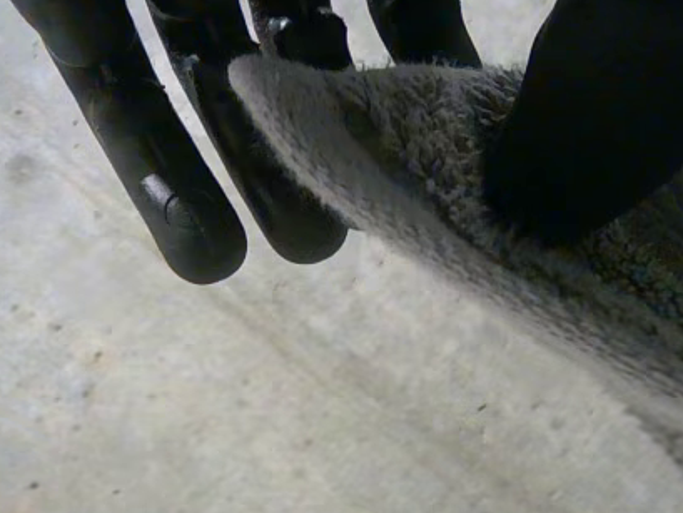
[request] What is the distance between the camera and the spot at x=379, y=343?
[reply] 72.5 cm
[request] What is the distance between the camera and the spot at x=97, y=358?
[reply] 73.6 cm
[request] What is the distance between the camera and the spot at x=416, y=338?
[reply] 72.5 cm
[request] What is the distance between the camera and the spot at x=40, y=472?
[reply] 68.9 cm
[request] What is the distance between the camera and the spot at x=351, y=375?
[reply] 71.2 cm
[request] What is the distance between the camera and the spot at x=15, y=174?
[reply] 83.7 cm
